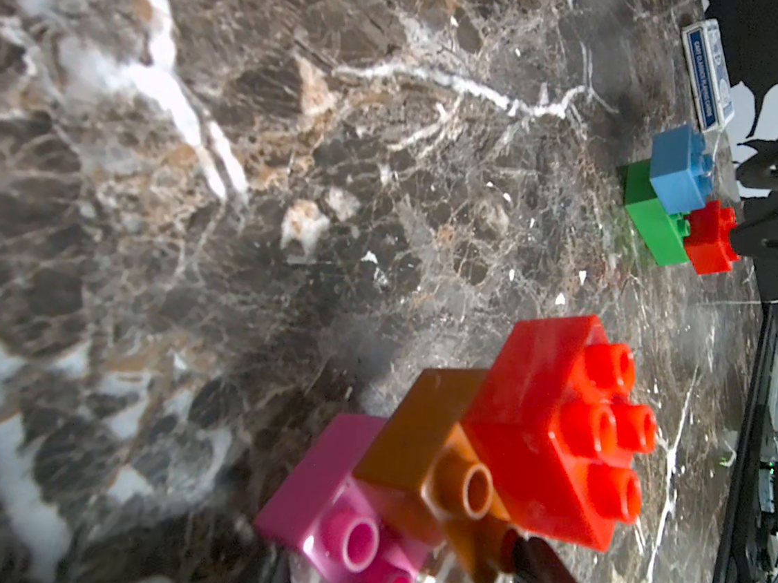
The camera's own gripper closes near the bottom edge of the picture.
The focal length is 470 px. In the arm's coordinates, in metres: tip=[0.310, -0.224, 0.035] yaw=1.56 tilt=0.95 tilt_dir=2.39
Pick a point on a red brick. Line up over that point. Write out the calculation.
Red brick: at (553, 426)
Going straight down, the gripper lands at: (394, 559)
Offset right in the image ≈ 0.012 m
Offset up in the image ≈ 0.026 m
Image right, in the arm's axes = (cos(yaw), sin(yaw)) = (cos(1.56), sin(1.56)) = (0.011, 1.000)
Image up, in the arm's axes = (-sin(yaw), cos(yaw)) = (-1.000, 0.011)
Move = offset right * image right + offset up * image up = 0.012 * (0.011, 1.000) + 0.026 * (-1.000, 0.011) = (-0.026, 0.012) m
New position = tip + move = (0.310, -0.224) + (-0.026, 0.012) = (0.284, -0.212) m
Length of the move = sqrt((-0.026)^2 + 0.012^2) = 0.029 m
Already lined up (within 0.02 m)? 0.029 >= 0.02, so no
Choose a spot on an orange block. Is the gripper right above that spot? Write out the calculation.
Orange block: at (466, 489)
Going straight down, the gripper lands at: (394, 559)
Offset right in the image ≈ 0.001 m
Offset up in the image ≈ 0.015 m
Image right, in the arm's axes = (cos(yaw), sin(yaw)) = (cos(1.56), sin(1.56)) = (0.011, 1.000)
Image up, in the arm's axes = (-sin(yaw), cos(yaw)) = (-1.000, 0.011)
Move = offset right * image right + offset up * image up = 0.001 * (0.011, 1.000) + 0.015 * (-1.000, 0.011) = (-0.015, 0.001) m
New position = tip + move = (0.310, -0.224) + (-0.015, 0.001) = (0.295, -0.223) m
Length of the move = sqrt((-0.015)^2 + 0.001^2) = 0.015 m
Lined up (within 0.02 m)? 0.015 < 0.02, so yes
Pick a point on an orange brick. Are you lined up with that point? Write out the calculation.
Orange brick: at (410, 454)
Going straight down, the gripper lands at: (394, 559)
Offset right in the image ≈ -0.003 m
Offset up in the image ≈ 0.020 m
Image right, in the arm's axes = (cos(yaw), sin(yaw)) = (cos(1.56), sin(1.56)) = (0.011, 1.000)
Image up, in the arm's axes = (-sin(yaw), cos(yaw)) = (-1.000, 0.011)
Move = offset right * image right + offset up * image up = -0.003 * (0.011, 1.000) + 0.020 * (-1.000, 0.011) = (-0.020, -0.003) m
New position = tip + move = (0.310, -0.224) + (-0.020, -0.003) = (0.290, -0.227) m
Length of the move = sqrt((-0.020)^2 + (-0.003)^2) = 0.02022 m
Lined up (within 0.02 m)? 0.02022 >= 0.02, so no
